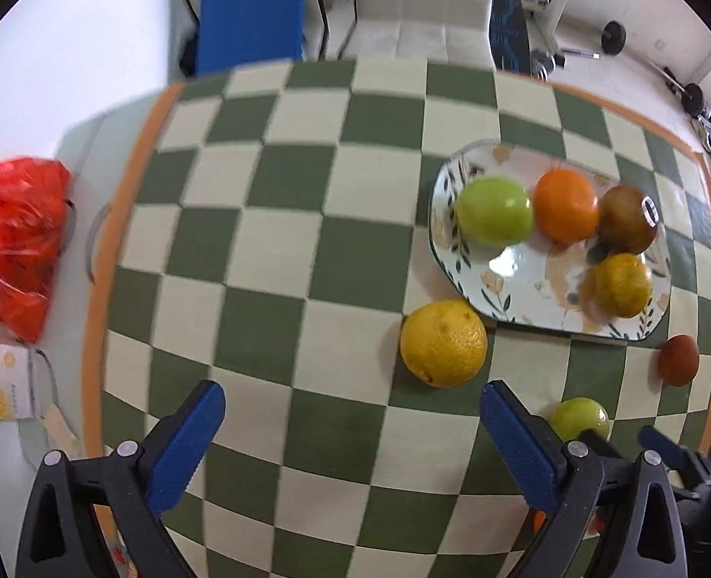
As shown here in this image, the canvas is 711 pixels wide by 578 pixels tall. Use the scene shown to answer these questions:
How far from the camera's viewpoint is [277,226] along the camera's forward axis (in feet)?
0.890

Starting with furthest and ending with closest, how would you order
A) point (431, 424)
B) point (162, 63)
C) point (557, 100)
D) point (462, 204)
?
1. point (162, 63)
2. point (557, 100)
3. point (431, 424)
4. point (462, 204)

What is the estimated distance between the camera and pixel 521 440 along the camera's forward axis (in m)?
0.076

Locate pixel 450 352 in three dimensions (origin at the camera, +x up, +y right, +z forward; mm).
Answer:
(-40, 59, 185)

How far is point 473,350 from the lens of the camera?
0.614ft

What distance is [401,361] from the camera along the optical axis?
0.244 metres

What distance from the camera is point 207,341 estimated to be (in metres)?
0.262

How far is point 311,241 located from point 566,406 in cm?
25.9

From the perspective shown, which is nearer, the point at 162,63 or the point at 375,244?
the point at 375,244

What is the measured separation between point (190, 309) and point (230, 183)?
13.1cm

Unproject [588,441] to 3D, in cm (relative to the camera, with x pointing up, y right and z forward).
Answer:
(-9.5, 14.7, 13.7)

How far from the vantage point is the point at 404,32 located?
2.165 ft

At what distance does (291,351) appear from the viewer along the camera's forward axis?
253 mm

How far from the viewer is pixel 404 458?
0.231 m

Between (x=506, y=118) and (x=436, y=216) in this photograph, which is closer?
(x=436, y=216)

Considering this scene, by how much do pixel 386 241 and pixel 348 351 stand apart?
9.7 cm

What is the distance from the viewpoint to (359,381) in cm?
24.5

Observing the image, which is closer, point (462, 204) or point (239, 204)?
point (462, 204)

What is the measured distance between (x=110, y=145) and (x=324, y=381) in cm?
46.2

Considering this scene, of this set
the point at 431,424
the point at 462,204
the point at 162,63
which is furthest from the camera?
the point at 162,63

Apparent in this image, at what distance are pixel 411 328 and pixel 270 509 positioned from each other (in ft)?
0.719

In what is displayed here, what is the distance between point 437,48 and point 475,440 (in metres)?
0.893

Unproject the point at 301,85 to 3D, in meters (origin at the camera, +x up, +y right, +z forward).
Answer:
(0.232, -0.061, 0.296)
